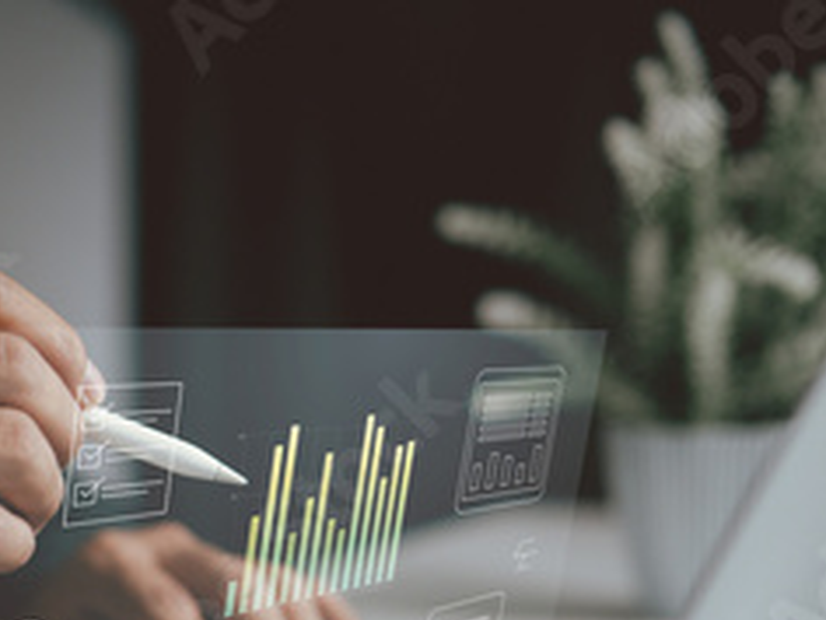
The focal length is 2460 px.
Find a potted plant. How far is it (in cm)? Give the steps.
Location: (712, 278)
Edges: (649, 607), (817, 68)
Apparent size = sqrt((817 - 649)**2 + (607 - 68)**2) = 565 px
Physical size ~ 25.9 cm
Depth = focal length * physical size / apparent size = 2460 * 25.9 / 565 = 112.8 cm
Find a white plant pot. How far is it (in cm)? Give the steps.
Location: (680, 499)
Edges: (642, 604), (715, 425)
Apparent size = sqrt((715 - 642)**2 + (604 - 425)**2) = 193 px
Physical size ~ 8.4 cm
Depth = focal length * physical size / apparent size = 2460 * 8.4 / 193 = 107.1 cm
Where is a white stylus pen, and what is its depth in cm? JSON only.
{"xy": [96, 418], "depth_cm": 56.4}
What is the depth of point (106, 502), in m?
0.561
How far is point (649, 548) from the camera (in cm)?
108.0
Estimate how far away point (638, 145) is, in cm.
116.7
